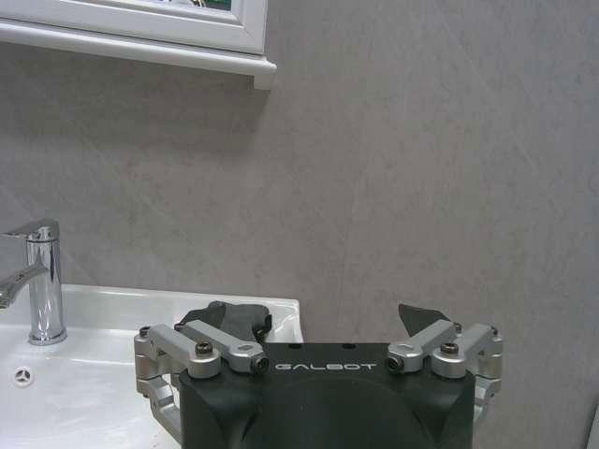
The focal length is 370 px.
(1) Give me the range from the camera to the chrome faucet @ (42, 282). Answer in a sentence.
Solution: The chrome faucet @ (42, 282) sits 53.5 centimetres from the camera.
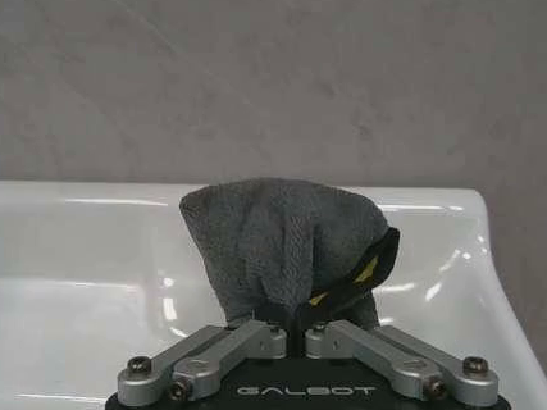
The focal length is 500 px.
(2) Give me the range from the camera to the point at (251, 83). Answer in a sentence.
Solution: The point at (251, 83) sits 30.1 centimetres from the camera.
